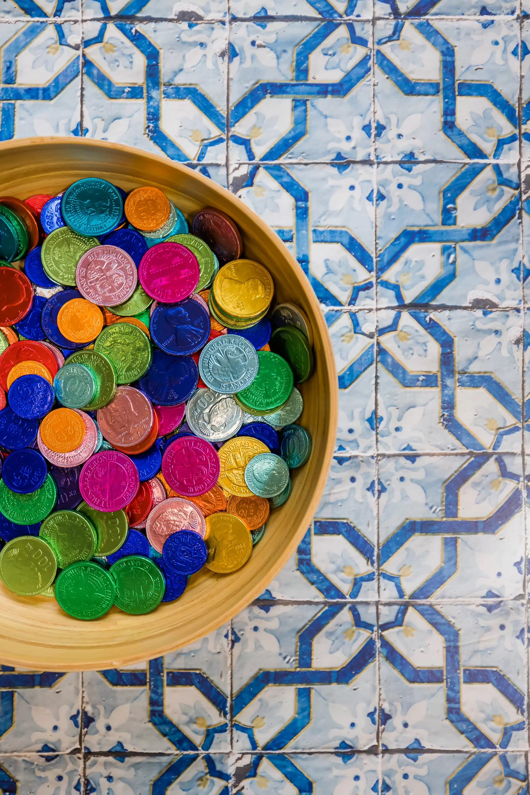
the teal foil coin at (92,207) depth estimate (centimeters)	38.7
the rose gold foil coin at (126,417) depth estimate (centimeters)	39.2
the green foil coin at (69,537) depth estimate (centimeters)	39.6
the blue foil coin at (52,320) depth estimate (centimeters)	39.6
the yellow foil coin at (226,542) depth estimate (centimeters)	39.1
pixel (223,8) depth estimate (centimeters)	43.8
